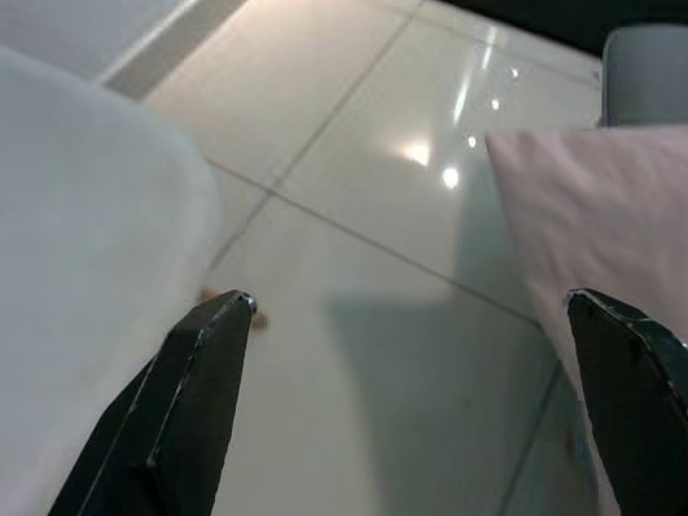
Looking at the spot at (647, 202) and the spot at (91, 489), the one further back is the spot at (647, 202).
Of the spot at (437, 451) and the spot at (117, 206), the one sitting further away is the spot at (437, 451).
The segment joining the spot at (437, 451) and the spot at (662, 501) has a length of 76.6 cm.
